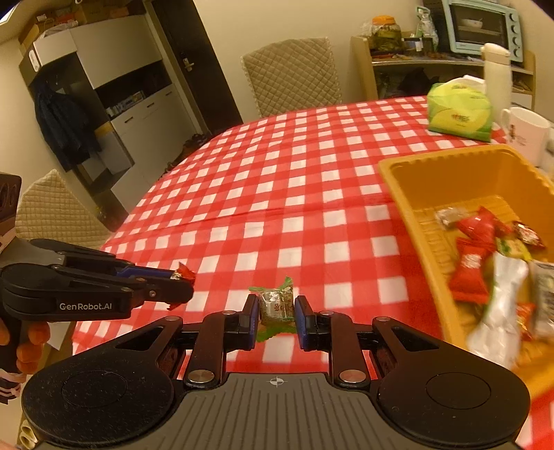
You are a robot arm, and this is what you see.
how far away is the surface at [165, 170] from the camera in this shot That's 2.514 m.
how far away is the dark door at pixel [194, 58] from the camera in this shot That's 2.482 m.
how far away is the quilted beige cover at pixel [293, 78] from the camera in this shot That's 1.066 m.
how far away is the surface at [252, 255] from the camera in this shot That's 0.324 m.
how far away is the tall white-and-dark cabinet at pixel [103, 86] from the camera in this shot That's 1.697 m.
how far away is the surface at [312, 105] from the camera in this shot That's 1.140 m.
